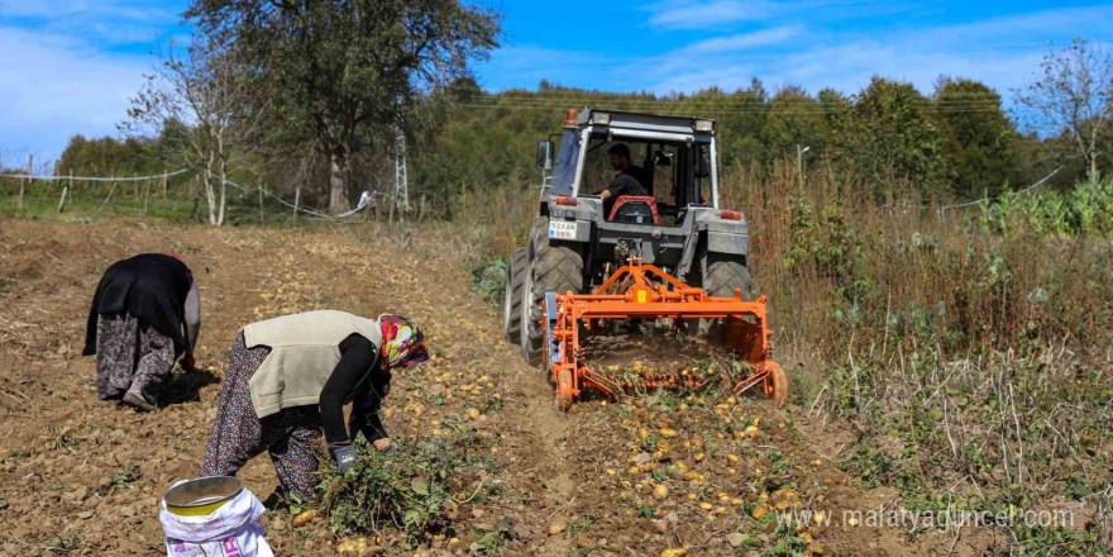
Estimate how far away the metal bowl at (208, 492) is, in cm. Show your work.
Edges: (163, 497), (243, 485)
Actual size: about 32.9 cm
Size in pixels = sqrt((243 - 163)^2 + (497 - 485)^2) = 81 px
Focal length: about 940 px
Distance = focal length * actual size / size in pixels = 940 * 32.9 / 81 = 381.8 cm
